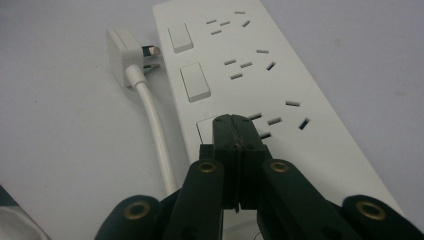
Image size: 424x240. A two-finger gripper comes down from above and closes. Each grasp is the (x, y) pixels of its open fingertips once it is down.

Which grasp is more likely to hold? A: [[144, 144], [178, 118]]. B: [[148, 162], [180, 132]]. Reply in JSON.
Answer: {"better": "A", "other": "off_balance"}

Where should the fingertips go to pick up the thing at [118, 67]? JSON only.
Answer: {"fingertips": [[135, 118], [173, 98]]}

